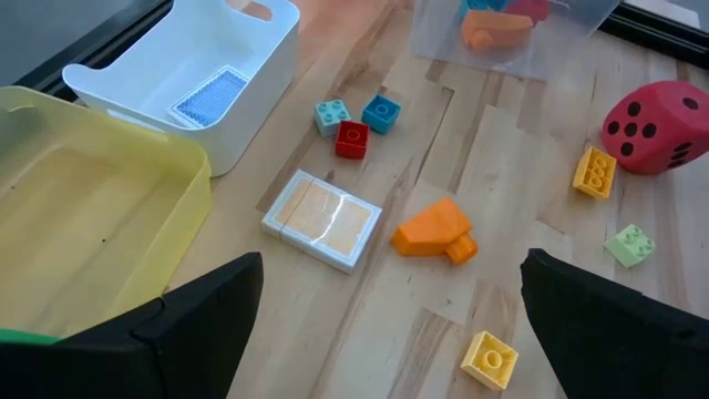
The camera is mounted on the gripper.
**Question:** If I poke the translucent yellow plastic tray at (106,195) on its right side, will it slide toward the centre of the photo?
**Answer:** no

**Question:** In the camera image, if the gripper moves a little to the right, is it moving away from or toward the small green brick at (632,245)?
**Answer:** toward

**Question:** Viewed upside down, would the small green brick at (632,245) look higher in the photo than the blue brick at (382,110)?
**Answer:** yes

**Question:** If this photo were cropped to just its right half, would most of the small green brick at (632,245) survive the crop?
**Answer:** yes

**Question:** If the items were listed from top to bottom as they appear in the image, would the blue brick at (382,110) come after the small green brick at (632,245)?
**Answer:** no

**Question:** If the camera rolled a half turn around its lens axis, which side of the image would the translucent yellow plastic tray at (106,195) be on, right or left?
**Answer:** right

